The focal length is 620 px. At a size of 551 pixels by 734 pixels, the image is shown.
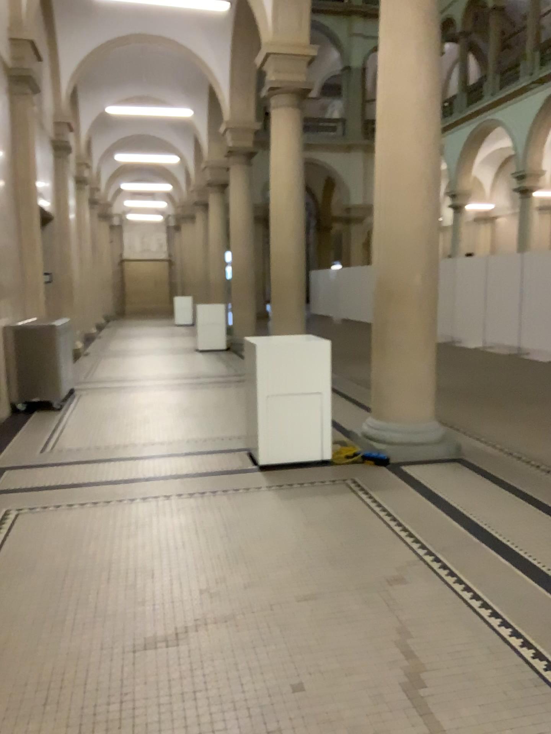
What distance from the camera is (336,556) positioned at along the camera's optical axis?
3.30m

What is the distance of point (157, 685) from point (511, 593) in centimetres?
165

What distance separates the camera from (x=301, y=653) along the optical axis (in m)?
2.44

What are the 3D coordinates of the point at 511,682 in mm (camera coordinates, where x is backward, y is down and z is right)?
(-2250, 1160, 854)

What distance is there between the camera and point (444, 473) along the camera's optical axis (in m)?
4.58

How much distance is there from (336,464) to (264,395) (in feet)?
2.59

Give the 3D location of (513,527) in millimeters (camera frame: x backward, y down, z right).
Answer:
(-3617, 955, 1390)

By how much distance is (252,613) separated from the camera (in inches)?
108

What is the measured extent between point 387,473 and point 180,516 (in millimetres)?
1631

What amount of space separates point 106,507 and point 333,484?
61.7 inches

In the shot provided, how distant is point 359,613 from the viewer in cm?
272

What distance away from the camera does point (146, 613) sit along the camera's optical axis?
275 centimetres

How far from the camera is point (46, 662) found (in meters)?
2.41

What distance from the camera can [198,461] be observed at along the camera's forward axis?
193 inches

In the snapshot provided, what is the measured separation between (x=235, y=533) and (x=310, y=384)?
5.26 feet

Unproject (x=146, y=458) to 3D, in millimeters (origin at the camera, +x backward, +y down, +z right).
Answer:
(-4926, 751, -1040)

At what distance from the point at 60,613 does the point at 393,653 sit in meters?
1.47

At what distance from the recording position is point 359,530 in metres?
3.63
